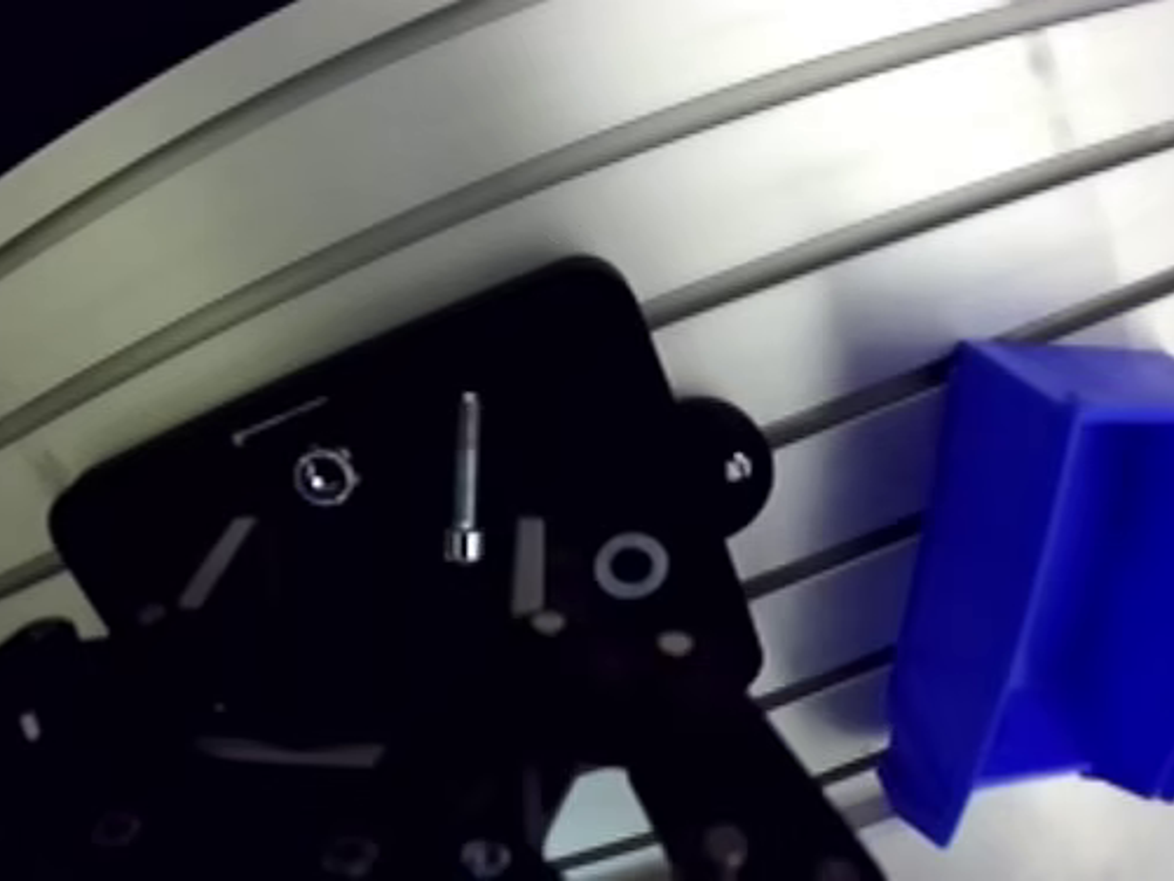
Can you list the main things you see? Blue bin, bolt, metal rings, black plate, grooved metal table
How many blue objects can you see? One
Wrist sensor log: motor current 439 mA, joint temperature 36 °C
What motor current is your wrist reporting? 439 mA
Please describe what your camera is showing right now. A black plate with a bolt and small metal rings visible against it is over a grooved silver surface, with a blue plastic bin off to the right.
Guess how far the slotted desk at (828, 186) is from the lens. approximately 241 millimeters
